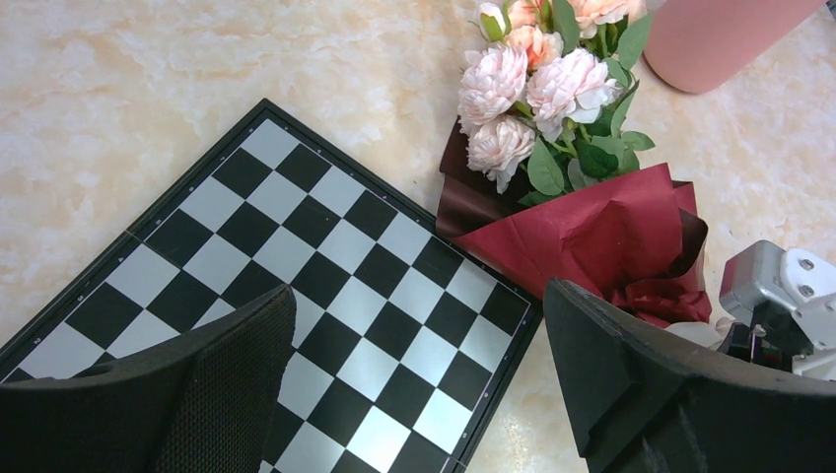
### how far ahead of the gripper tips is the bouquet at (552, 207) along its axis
141 mm

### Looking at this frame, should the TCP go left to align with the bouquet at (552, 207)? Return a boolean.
False

